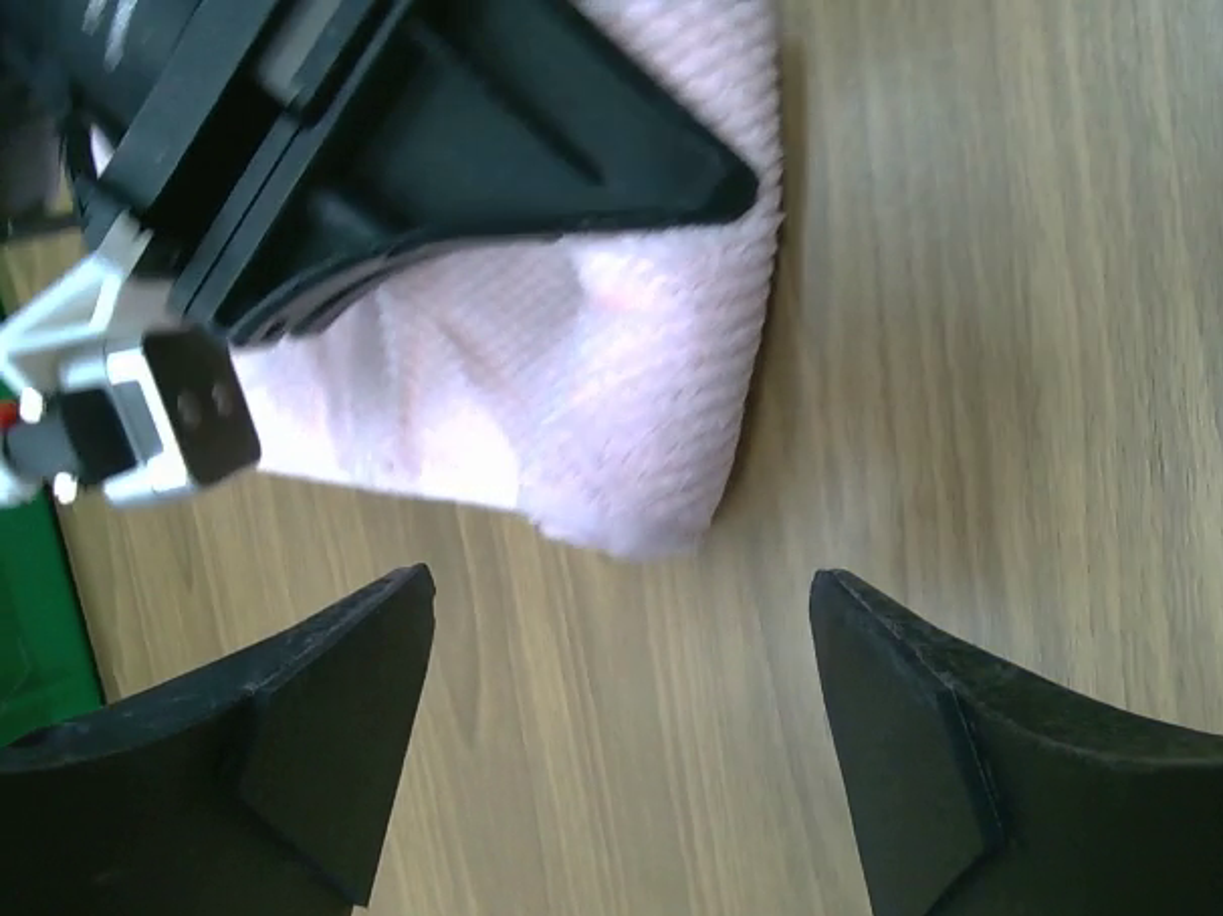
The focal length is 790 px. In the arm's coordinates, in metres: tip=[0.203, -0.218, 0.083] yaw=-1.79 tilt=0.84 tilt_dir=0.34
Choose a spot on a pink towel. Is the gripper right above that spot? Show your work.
Pink towel: pixel (549, 382)
Going straight down, the gripper lands at: (769, 508)
Offset right in the picture ≈ -0.063 m
Offset up in the picture ≈ 0.033 m
Picture right, in the arm's axes = (cos(yaw), sin(yaw)) = (cos(-1.79), sin(-1.79)) = (-0.217, -0.976)
Picture up, in the arm's axes = (-sin(yaw), cos(yaw)) = (0.976, -0.217)
Move = offset right × picture right + offset up × picture up = -0.063 × (-0.217, -0.976) + 0.033 × (0.976, -0.217) = (0.046, 0.054) m
Target = tip + move = (0.203, -0.218) + (0.046, 0.054) = (0.249, -0.164) m
Distance to move = √(0.046² + 0.054²) = 0.071 m
Lined up (within 0.02 m)? 0.071 ≥ 0.02, so no
